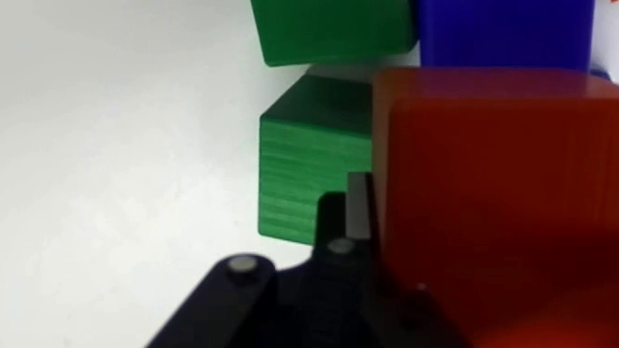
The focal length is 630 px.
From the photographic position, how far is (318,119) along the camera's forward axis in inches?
8.49

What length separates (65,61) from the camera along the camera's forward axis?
28.9 centimetres

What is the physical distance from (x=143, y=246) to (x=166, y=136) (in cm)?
6.6

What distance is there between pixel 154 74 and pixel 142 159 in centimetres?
4.5

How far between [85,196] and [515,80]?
0.246m

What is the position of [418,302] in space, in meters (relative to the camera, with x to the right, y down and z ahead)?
(0.018, 0.021, 0.105)

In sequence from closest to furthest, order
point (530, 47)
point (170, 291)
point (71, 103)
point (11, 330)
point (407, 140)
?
point (407, 140) < point (530, 47) < point (71, 103) < point (170, 291) < point (11, 330)

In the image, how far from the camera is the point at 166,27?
10.47 inches

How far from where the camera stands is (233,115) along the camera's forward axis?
27.6 cm

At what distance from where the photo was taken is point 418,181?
118 millimetres

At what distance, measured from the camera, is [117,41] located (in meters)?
0.277

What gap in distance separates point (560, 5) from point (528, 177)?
0.077 meters

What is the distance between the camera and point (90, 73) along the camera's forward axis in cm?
28.8

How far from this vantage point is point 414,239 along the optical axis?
0.121 metres

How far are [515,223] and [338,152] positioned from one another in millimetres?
98

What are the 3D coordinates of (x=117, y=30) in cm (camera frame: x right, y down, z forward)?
(-8.3, -6.2, 27.4)

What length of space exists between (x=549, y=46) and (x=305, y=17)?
0.073m

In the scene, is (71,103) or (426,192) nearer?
(426,192)

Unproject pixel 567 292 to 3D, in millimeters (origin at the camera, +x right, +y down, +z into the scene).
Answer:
(50, 23, 121)

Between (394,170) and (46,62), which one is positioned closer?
(394,170)

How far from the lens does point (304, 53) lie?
0.649ft

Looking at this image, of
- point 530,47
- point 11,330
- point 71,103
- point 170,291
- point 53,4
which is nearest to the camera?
point 530,47
